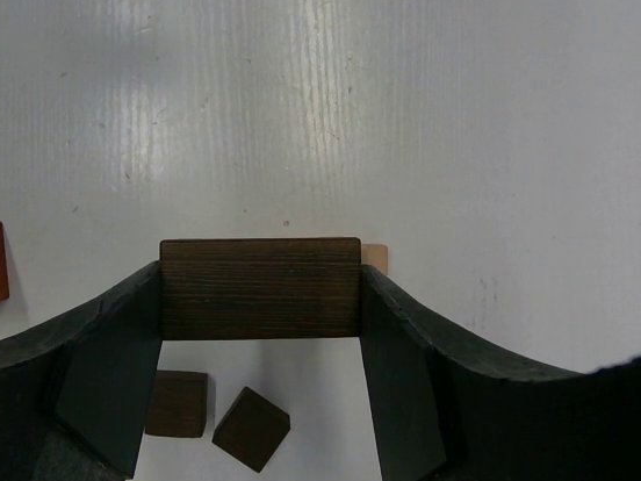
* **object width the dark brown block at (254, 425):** 32mm
